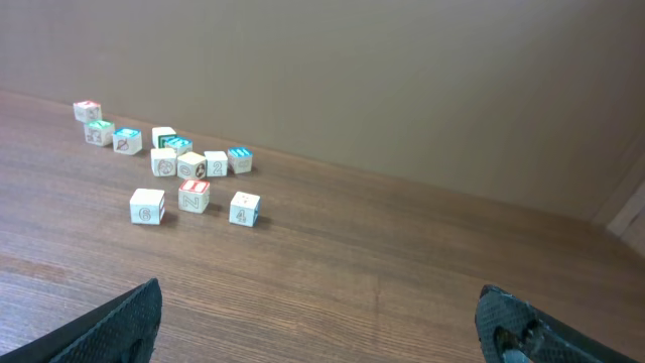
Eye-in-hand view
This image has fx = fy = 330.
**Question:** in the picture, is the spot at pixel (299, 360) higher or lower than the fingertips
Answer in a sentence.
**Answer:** The spot at pixel (299, 360) is lower in the picture.

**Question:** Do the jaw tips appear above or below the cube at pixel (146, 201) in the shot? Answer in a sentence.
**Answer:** The jaw tips appear below the cube at pixel (146, 201) in the shot.

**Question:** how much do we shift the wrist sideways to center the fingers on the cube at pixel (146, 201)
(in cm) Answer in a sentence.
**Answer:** The lateral move that lines the hand up with the cube at pixel (146, 201) is 19.5 cm left.

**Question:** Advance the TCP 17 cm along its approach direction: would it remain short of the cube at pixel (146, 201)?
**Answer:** Yep.

